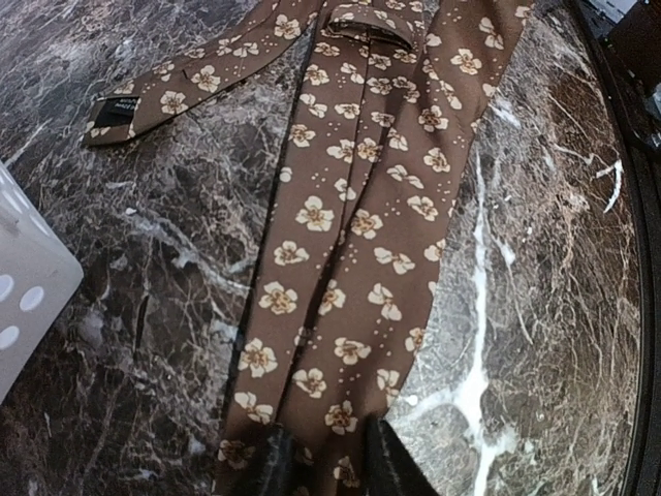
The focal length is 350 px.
Between point column 123, row 24 and point column 121, row 113, the one closer to the camera is point column 121, row 113.
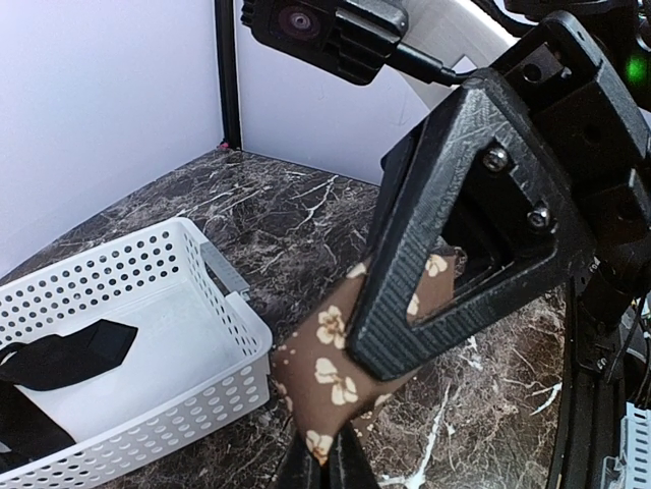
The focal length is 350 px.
Between point column 542, row 454 and point column 74, row 259, the one closer to the camera is point column 542, row 454.
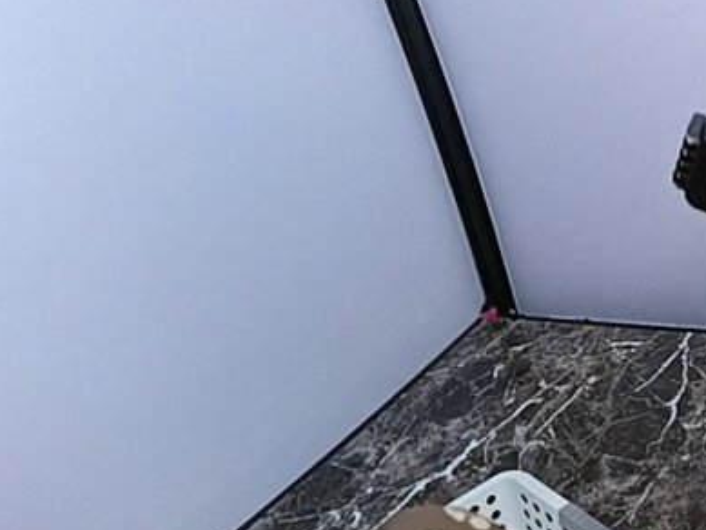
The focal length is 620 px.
Between point column 490, row 126 and point column 158, row 389, the one closer to the camera is point column 158, row 389.
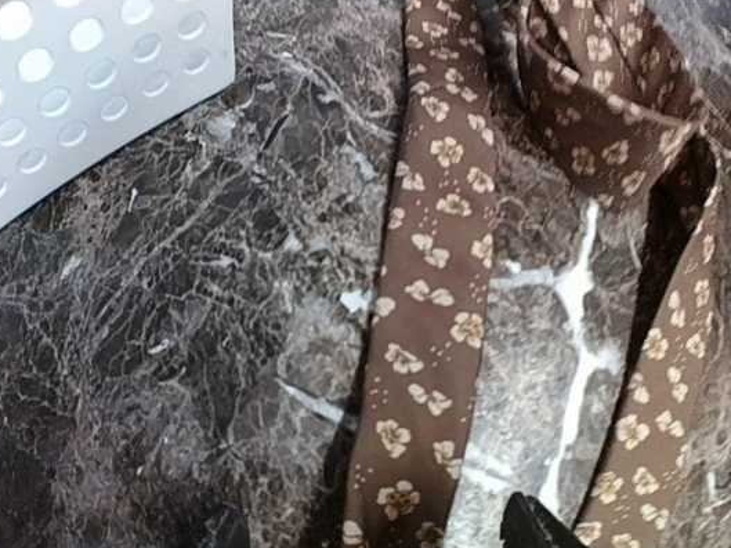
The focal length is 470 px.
Between point column 500, row 334 and point column 730, row 225, the one closer to the camera is point column 500, row 334.
